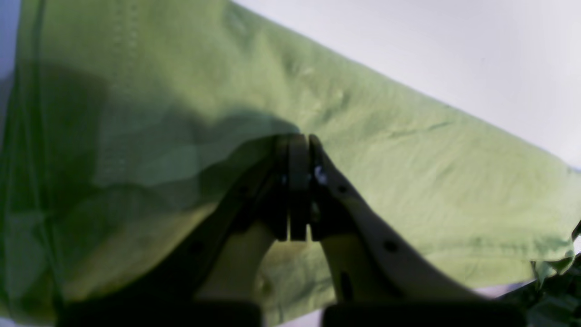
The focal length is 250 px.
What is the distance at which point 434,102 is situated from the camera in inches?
5.95

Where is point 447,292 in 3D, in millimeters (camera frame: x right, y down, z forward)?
(32, 27, 52)

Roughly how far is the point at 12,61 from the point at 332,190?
0.113 meters

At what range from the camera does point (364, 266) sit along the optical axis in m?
0.065

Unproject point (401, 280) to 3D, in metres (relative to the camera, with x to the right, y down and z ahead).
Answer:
(0.023, 0.025, 0.054)

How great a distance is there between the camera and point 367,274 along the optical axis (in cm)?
6.3

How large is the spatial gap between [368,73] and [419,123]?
4.8 cm

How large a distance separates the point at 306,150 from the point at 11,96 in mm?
103

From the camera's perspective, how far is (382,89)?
0.442 feet

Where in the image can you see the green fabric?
[409, 173]

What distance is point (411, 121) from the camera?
0.148 meters

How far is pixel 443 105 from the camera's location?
0.154 meters

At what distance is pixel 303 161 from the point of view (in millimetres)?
100

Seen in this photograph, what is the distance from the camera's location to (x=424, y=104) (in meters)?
0.148

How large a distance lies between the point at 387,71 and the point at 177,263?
0.132 meters
